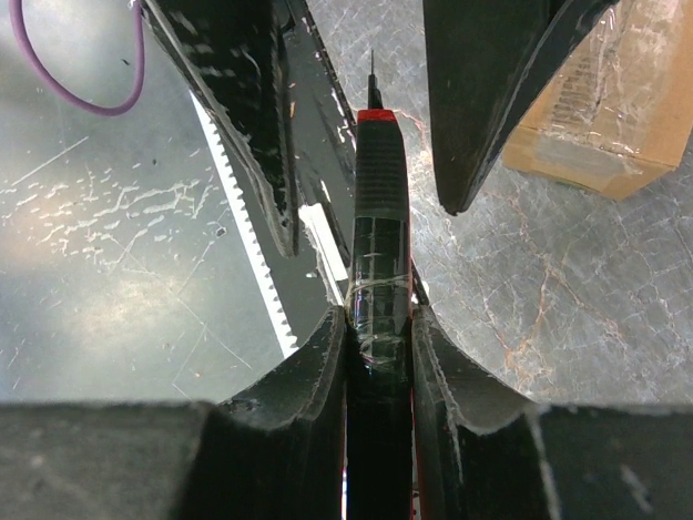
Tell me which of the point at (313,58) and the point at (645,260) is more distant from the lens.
point at (313,58)

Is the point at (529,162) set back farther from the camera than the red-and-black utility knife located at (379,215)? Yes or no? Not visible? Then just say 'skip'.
yes

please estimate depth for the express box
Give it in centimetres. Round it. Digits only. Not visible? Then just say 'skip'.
24

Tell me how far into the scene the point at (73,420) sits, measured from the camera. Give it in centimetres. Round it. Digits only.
4

